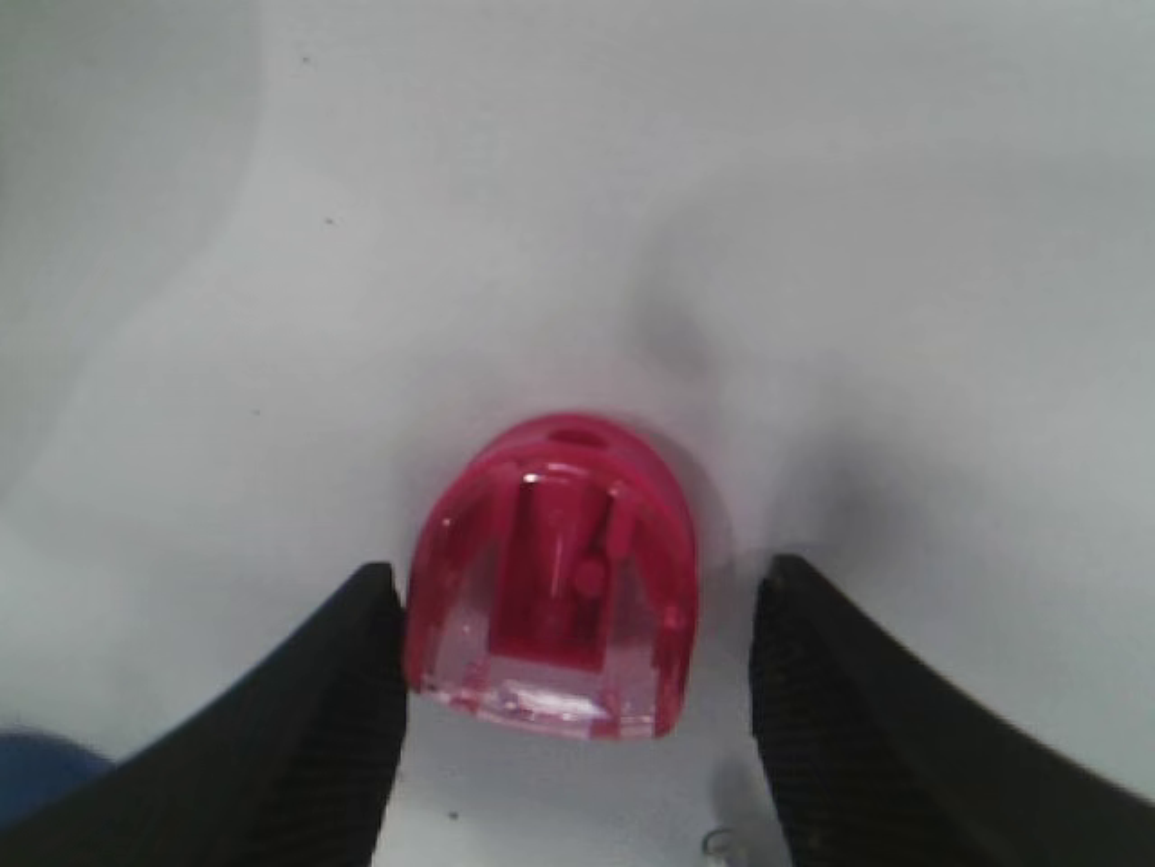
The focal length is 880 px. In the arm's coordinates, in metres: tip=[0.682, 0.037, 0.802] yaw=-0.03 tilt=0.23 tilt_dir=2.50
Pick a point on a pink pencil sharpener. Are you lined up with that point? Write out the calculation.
Pink pencil sharpener: at (547, 575)
Spot straight below the gripper: (572, 584)
Offset right in the image ≈ -0.002 m
Offset up in the image ≈ 0.006 m
Image right, in the arm's axes = (cos(yaw), sin(yaw)) = (cos(-0.03), sin(-0.03)) = (1.000, -0.030)
Image up, in the arm's axes = (-sin(yaw), cos(yaw)) = (0.030, 1.000)
Move = offset right * image right + offset up * image up = -0.002 * (1.000, -0.030) + 0.006 * (0.030, 1.000) = (-0.002, 0.006) m
Goal = tip + move = (0.682, 0.037) + (-0.002, 0.006) = (0.680, 0.043) m
Distance to move = sqrt((-0.002)^2 + 0.006^2) = 0.006 m
Lined up (within 0.02 m)? 0.006 < 0.02, so yes
